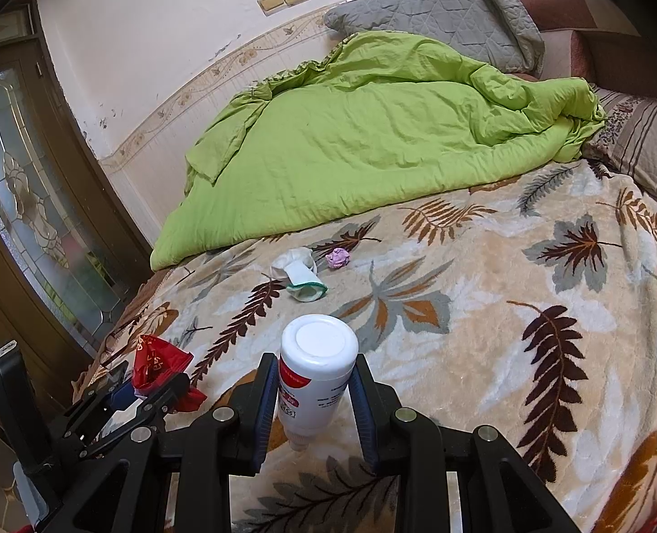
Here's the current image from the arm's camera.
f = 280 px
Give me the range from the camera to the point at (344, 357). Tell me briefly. The point at (344, 357) has a depth from the camera of 9.5 cm.
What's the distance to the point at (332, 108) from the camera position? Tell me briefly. Measured from the camera, the point at (332, 108) is 61.3 cm away.
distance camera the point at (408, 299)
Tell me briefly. The point at (408, 299) lies at roughly 29.1 cm from the camera.
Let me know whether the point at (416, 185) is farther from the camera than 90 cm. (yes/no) no
